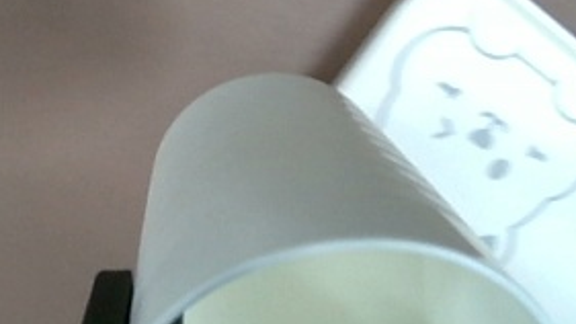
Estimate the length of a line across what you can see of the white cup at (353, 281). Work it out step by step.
Real span ≈ 6.1 cm
Opposite edges: (136, 284), (510, 280)
Span in pixels = sqrt((510 - 136)^2 + (284 - 280)^2) = 374 px
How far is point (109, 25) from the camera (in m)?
0.29
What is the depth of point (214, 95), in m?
0.19
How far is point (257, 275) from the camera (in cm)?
19.2
